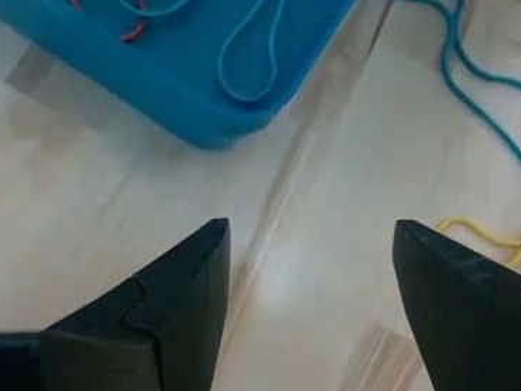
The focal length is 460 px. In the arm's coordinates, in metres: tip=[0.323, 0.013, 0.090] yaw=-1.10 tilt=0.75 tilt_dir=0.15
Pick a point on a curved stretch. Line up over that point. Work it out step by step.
Curved stretch: pixel (450, 13)
Going straight down, the gripper lands at: (239, 276)
Error right in the image: about 0.109 m
Error up in the image: about 0.140 m
Image right, in the arm's axes = (cos(yaw), sin(yaw)) = (cos(-1.10), sin(-1.10)) = (0.454, -0.891)
Image up, in the arm's axes = (-sin(yaw), cos(yaw)) = (0.891, 0.454)
Move = error right * image right + error up * image up = 0.109 * (0.454, -0.891) + 0.140 * (0.891, 0.454) = (0.174, -0.034) m
Goal = tip + move = (0.323, 0.013) + (0.174, -0.034) = (0.497, -0.021) m
Length of the move = sqrt(0.174^2 + (-0.034)^2) = 0.177 m
Lined up before moving (within 0.02 m)? 0.177 >= 0.02, so no
